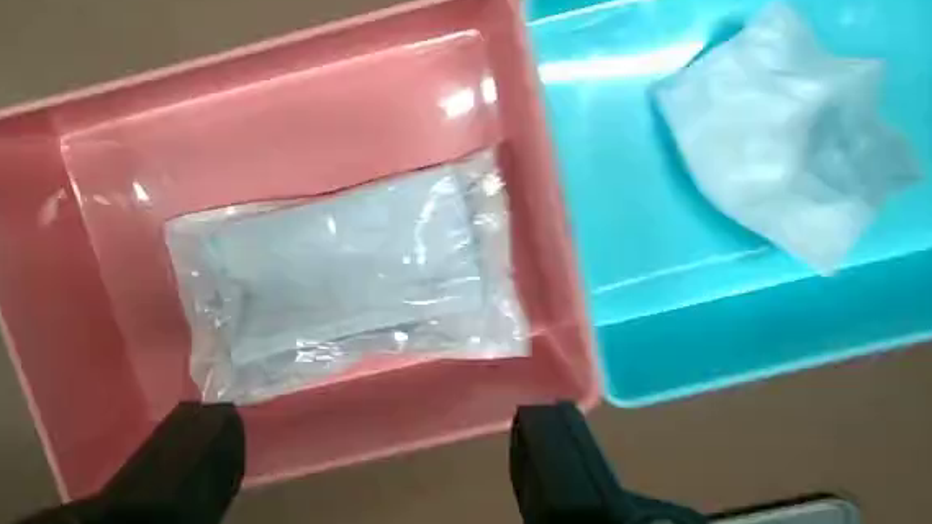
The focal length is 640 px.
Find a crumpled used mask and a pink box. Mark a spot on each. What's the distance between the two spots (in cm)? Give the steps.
Crumpled used mask: at (783, 153), depth ≈ 42.6 cm
Pink box: at (284, 130), depth ≈ 43.3 cm
Difference in the image plane ≈ 33.9 cm
Depth difference = 43.3 − 42.6 = 0.7 cm
Total distance = √(difference in the image plane² + depth difference²) = √(33.9² + 0.7²) = 33.9 cm
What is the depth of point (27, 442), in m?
0.473
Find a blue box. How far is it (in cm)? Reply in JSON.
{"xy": [626, 99], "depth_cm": 43.1}
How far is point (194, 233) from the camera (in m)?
0.422
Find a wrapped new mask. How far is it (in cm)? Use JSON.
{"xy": [348, 282], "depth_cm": 42.1}
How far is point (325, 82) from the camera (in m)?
0.428
